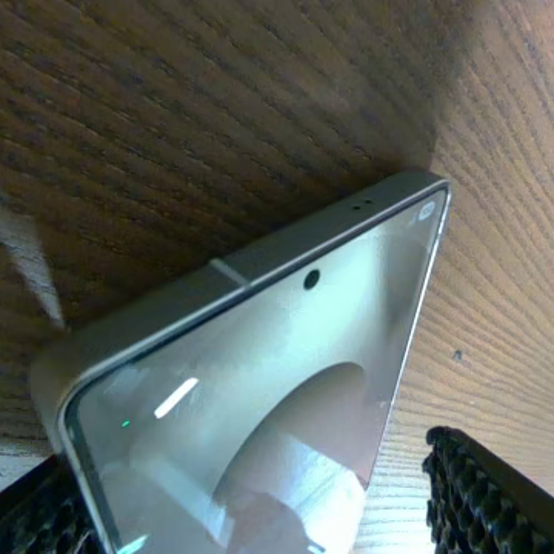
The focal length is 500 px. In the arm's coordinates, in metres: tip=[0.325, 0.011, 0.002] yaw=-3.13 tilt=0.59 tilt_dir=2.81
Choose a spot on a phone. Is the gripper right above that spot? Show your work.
Phone: pixel (263, 354)
Going straight down, the gripper lands at: (262, 434)
Gap right in the picture ~ 0.000 m
Gap up in the picture ~ 0.022 m
Picture right, in the arm's axes = (cos(yaw), sin(yaw)) = (cos(-3.13), sin(-3.13)) = (-1.000, -0.012)
Picture up, in the arm's axes = (-sin(yaw), cos(yaw)) = (0.012, -1.000)
Move = gap right * picture right + gap up * picture up = 0.000 * (-1.000, -0.012) + 0.022 * (0.012, -1.000) = (0.000, -0.022) m
Target = tip + move = (0.325, 0.011) + (0.000, -0.022) = (0.325, -0.011) m
Length of the move = sqrt(0.000**2 + (-0.022)**2) = 0.022 m
Lined up (within 0.02 m)? 0.022 >= 0.02, so no
